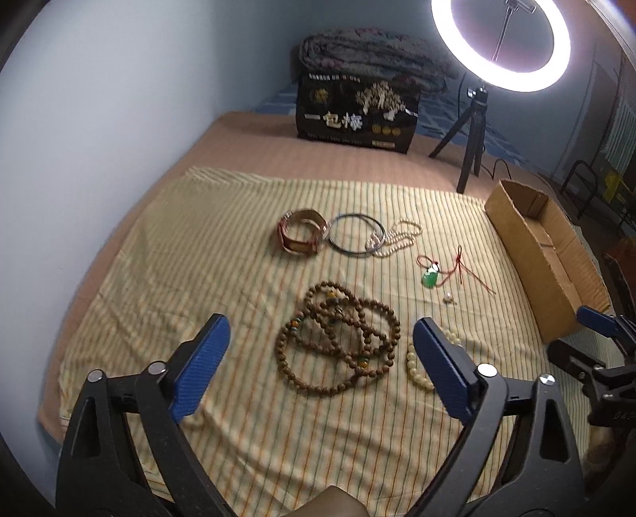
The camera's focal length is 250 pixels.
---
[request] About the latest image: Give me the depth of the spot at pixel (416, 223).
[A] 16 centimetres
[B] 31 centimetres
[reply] B
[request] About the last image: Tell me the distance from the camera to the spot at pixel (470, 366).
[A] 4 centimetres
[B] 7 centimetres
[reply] B
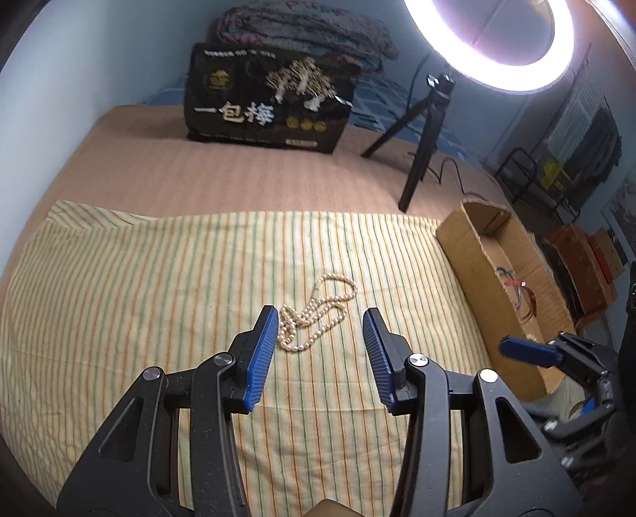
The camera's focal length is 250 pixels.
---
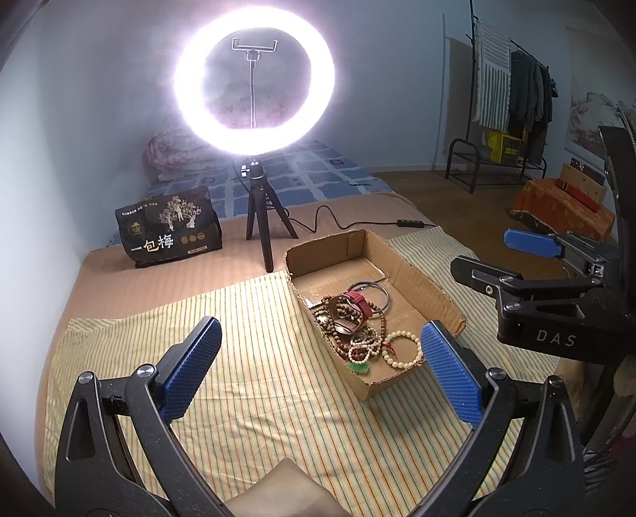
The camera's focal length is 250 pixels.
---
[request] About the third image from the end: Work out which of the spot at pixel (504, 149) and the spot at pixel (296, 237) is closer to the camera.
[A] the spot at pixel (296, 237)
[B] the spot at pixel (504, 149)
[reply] A
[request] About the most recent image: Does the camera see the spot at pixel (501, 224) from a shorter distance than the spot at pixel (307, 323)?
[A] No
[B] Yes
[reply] A
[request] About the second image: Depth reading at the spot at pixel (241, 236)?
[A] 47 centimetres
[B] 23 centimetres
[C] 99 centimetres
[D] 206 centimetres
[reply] B
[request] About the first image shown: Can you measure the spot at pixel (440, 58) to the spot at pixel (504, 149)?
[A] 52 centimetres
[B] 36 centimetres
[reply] A
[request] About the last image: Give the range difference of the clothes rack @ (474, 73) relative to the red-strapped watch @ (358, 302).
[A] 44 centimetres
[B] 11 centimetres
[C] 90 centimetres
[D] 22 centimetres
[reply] C
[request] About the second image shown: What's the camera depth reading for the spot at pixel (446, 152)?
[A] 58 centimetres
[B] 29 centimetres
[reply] A
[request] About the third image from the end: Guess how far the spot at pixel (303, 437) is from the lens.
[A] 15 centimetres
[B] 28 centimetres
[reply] A
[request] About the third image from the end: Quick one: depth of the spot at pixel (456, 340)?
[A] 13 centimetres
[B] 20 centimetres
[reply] B
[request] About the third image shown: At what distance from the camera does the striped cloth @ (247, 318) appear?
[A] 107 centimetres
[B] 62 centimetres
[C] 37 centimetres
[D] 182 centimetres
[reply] C
